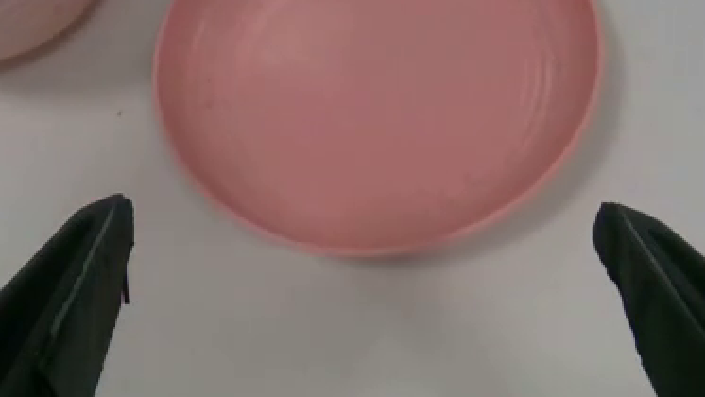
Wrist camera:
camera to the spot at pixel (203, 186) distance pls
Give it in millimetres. Approximately 248 millimetres.
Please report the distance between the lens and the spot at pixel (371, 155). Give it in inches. Depth: 10.5 inches.
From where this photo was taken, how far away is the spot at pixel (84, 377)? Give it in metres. 0.095 metres, roughly.
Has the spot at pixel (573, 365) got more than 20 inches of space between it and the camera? nope
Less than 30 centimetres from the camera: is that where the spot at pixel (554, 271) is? yep
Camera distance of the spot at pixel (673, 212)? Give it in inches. 9.9 inches, roughly.
